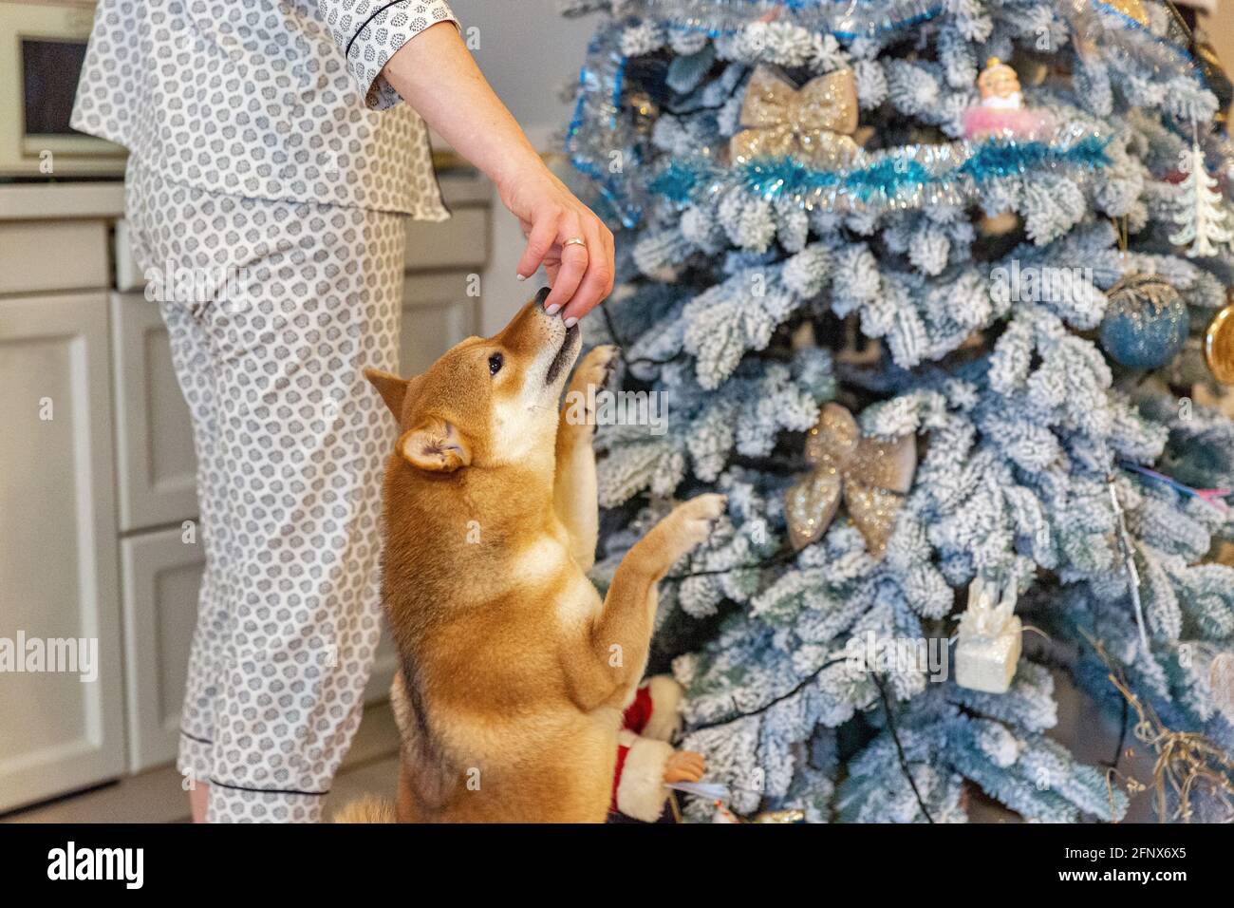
the small gift box ornament at 987,639 length (m): 0.11
true width of the glitter blue bauble at 1144,323 (m): 0.09
width of the gold ornament at 850,481 (m): 0.12
